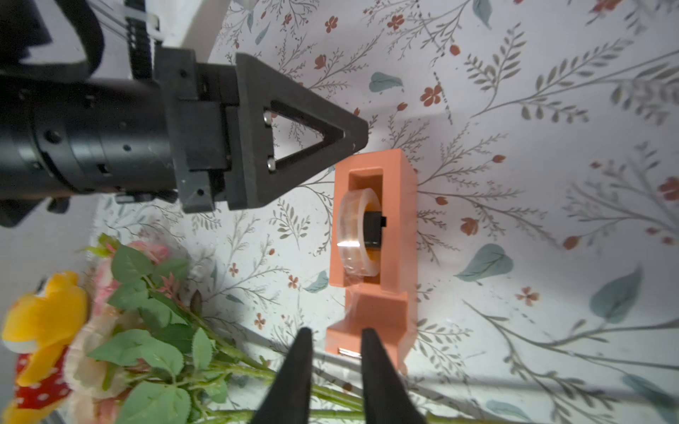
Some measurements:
fingertips → the tape roll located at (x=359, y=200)	67 mm
fingertips → the orange dispenser	64 mm
